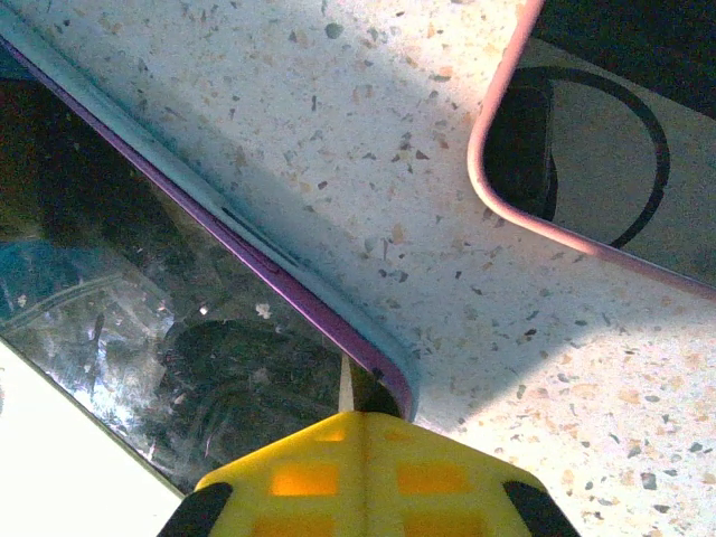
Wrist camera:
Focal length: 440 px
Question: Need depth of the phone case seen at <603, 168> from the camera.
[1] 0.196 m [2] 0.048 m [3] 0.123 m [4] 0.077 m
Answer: 4

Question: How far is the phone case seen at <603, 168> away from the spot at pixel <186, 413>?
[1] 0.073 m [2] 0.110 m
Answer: 2

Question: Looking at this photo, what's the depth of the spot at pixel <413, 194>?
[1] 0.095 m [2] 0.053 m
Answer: 1

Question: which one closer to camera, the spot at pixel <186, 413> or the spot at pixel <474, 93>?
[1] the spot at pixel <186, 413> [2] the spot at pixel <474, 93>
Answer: 2

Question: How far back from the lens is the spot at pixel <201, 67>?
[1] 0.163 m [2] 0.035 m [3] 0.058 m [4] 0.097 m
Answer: 4

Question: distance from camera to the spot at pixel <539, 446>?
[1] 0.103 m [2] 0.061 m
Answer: 1

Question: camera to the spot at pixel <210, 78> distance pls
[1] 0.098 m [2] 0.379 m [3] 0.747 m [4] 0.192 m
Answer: 1

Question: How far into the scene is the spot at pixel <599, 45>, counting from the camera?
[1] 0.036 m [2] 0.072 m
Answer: 2

